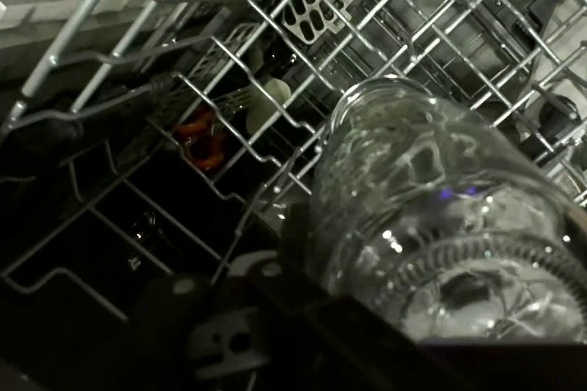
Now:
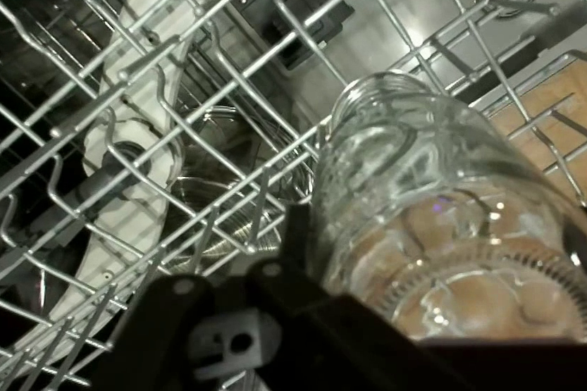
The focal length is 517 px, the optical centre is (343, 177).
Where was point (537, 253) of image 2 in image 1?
moved
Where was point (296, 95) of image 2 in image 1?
hidden
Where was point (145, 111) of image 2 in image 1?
[572, 72]
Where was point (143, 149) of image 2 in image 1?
[572, 102]
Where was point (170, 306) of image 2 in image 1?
on the gripper
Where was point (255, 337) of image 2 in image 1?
on the gripper
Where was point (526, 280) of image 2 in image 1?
moved
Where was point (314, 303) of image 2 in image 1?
on the gripper
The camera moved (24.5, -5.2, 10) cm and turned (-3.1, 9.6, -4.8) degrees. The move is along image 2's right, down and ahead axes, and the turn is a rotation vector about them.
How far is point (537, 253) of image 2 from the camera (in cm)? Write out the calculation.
In image 1: it moved, so can't triangulate
Depth ~ 12.8 cm
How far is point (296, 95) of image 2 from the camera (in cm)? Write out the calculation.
In image 1: hidden, so can't triangulate
Depth ~ 73.3 cm
